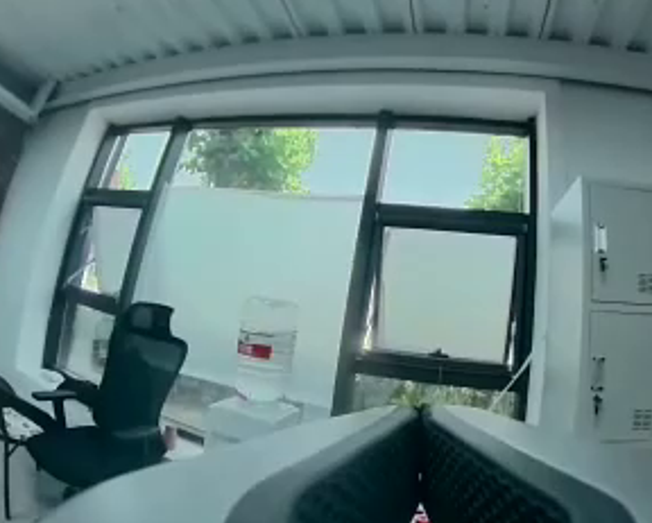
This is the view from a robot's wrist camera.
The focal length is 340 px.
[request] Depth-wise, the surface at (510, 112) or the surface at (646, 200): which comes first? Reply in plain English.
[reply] Comparing how far the surface at (510, 112) and the surface at (646, 200) are from the camera, the nearer is the surface at (646, 200).
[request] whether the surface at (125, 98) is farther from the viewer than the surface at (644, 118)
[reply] Yes
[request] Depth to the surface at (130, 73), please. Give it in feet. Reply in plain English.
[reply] From the viewpoint of this photo, the surface at (130, 73) is 9ft away.
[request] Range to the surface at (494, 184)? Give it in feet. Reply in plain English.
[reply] The camera sees the surface at (494, 184) at a depth of 7ft.
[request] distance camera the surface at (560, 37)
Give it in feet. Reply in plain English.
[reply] From the viewpoint of this photo, the surface at (560, 37) is 5ft away.
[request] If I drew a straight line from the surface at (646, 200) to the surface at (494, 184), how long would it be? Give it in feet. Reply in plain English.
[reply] The 3D distance between the surface at (646, 200) and the surface at (494, 184) comes to 4ft.
